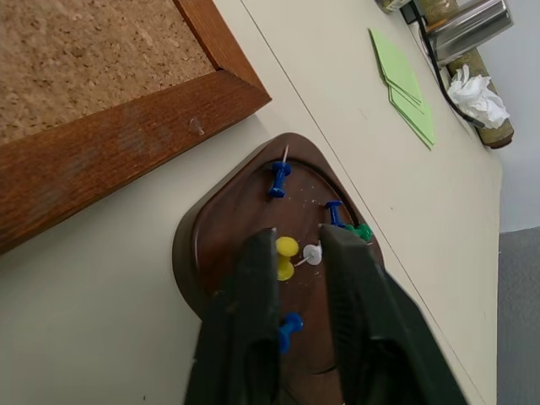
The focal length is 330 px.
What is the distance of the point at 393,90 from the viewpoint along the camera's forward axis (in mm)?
316

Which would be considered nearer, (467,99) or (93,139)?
(93,139)

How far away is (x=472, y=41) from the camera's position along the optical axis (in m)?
0.45

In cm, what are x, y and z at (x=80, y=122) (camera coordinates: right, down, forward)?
(-4.7, -2.0, 8.4)

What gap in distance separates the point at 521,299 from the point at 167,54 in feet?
1.97

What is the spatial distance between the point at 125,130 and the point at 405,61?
382mm

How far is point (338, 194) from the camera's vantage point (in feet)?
0.56

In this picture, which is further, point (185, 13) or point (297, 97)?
point (297, 97)

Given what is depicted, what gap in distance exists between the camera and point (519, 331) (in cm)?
45.9

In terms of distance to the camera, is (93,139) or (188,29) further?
(188,29)

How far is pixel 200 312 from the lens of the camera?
0.10m

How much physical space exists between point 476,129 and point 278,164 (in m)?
0.55

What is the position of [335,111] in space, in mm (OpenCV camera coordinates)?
(46, -61, 220)

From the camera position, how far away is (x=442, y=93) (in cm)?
46.6

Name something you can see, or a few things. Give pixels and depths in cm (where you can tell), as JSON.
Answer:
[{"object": "blue pushpin", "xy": [290, 325], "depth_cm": 11.2}, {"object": "tray", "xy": [227, 227], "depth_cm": 11.1}, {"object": "yellow pushpin", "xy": [287, 256]}]

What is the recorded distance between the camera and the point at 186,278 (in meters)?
0.10

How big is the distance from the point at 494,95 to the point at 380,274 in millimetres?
549

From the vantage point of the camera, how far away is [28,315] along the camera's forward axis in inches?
2.91
